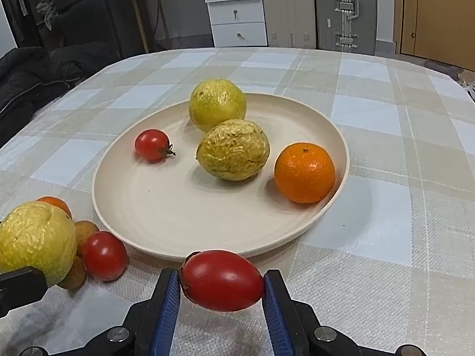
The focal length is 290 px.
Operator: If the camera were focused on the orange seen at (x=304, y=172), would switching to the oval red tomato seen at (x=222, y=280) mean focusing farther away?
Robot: No.
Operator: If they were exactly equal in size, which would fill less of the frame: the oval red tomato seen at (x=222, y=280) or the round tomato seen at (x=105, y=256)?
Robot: The round tomato.
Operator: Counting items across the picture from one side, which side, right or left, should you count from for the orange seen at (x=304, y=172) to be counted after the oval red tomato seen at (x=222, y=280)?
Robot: Left.
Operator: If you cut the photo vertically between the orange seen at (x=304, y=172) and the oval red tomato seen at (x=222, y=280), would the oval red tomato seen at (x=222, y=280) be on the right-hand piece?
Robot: No.
